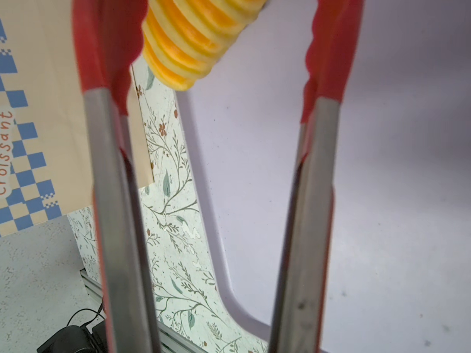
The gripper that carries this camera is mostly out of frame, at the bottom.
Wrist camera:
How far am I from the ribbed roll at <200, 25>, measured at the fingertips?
About 5.9 inches from the ribbed roll at <200, 25>.
